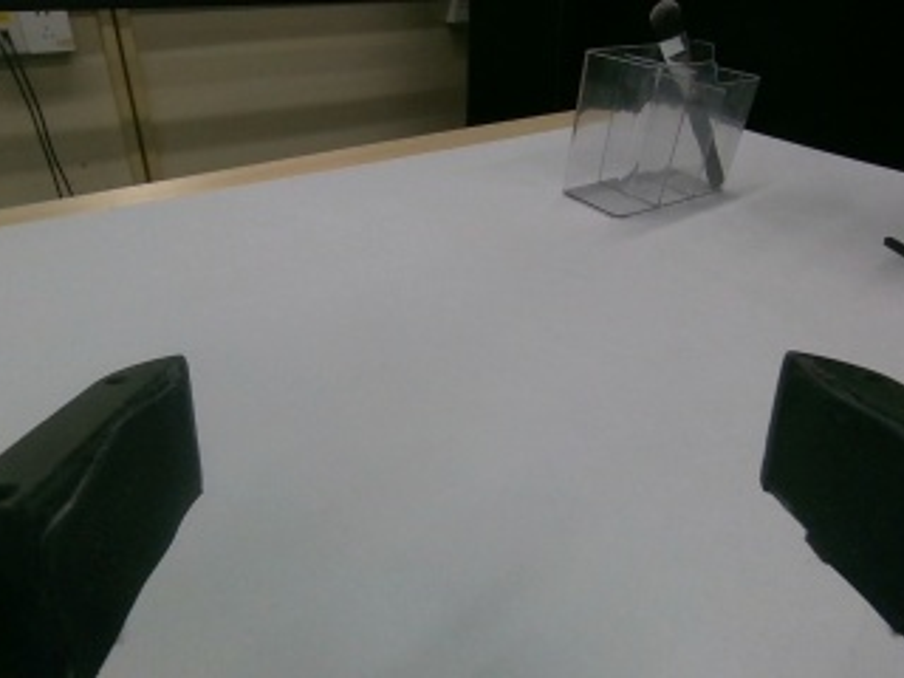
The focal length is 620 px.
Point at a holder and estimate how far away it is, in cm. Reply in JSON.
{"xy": [662, 111], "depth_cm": 39.3}
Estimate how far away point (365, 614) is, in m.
0.178
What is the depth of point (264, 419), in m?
0.245
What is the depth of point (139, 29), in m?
1.292
